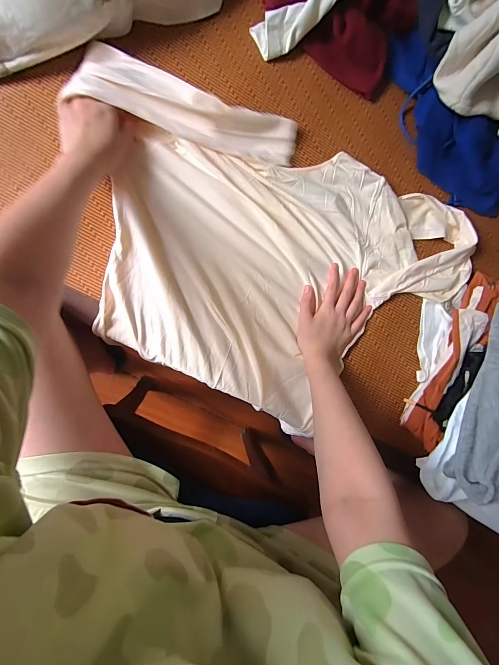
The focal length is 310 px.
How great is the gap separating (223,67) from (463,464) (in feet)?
2.24

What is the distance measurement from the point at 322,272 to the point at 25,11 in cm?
52.1

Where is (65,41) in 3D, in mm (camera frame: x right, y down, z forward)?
(-247, -391, 423)

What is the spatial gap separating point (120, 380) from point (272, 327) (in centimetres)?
63.2

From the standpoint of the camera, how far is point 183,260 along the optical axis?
486 mm

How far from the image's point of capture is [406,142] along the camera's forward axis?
55.5cm

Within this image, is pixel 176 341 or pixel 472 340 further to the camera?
pixel 472 340

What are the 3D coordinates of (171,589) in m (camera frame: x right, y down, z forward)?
(-0.058, 0.193, 0.236)

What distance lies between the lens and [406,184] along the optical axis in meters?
0.56

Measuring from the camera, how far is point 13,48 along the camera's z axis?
1.346 ft

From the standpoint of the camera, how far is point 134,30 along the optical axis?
1.532 feet

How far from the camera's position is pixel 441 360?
56.2cm

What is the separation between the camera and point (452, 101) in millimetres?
494

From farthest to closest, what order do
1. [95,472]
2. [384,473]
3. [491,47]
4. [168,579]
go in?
[491,47]
[95,472]
[384,473]
[168,579]

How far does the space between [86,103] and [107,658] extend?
56.0cm

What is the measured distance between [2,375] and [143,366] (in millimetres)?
726

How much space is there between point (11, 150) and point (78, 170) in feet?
0.62

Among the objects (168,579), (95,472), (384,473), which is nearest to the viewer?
(168,579)

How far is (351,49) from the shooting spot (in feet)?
1.66

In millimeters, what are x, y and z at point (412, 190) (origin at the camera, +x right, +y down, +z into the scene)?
(292, -255, 565)

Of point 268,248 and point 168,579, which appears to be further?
point 268,248

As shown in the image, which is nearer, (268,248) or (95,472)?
(95,472)

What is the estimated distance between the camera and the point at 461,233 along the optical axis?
56.7 centimetres
